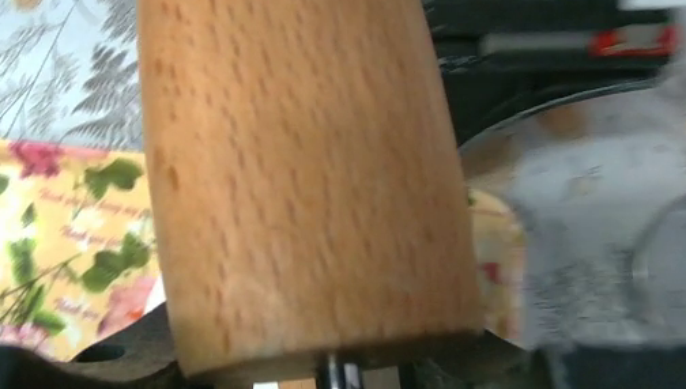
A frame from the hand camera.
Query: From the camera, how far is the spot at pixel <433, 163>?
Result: That's 7.4 cm.
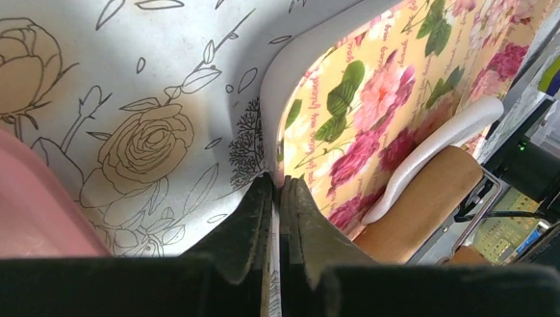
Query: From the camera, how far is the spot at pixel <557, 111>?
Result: That's 69.3 cm.
